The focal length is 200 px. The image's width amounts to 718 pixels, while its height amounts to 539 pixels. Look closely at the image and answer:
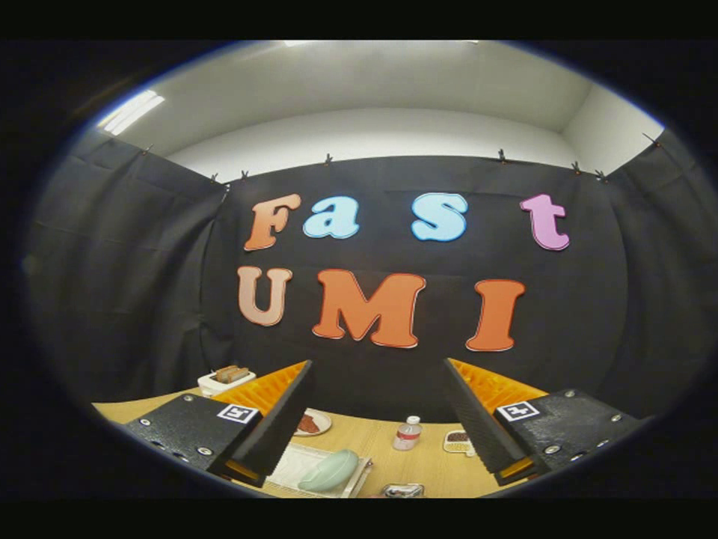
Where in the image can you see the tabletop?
[403,468]

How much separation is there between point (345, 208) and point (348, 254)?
0.204 metres

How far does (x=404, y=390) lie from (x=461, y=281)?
442 mm

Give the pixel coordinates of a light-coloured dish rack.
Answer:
(295,463)

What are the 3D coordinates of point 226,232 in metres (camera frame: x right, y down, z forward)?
(-0.756, -0.204, 0.990)

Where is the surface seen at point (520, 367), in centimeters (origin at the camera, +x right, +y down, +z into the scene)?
(58.0, 36.6, 52.6)

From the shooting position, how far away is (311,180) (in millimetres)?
922

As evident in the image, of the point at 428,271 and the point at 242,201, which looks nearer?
the point at 428,271

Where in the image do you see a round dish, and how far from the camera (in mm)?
[313,424], 570 mm

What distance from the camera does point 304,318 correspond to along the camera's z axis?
2.604ft

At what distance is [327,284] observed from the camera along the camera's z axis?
0.790 metres

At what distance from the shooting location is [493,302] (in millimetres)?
613

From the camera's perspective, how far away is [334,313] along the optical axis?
76.1 centimetres

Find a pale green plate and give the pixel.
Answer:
(329, 470)

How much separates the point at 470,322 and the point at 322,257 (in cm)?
61.6

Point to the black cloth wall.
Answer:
(133,299)

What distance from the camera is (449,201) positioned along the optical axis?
72.3 cm

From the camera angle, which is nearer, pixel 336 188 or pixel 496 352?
pixel 496 352

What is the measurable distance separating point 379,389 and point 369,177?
86.8 cm

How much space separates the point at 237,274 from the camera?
3.194 ft

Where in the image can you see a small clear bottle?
(407,433)

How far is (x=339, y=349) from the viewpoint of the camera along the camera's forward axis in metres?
0.733
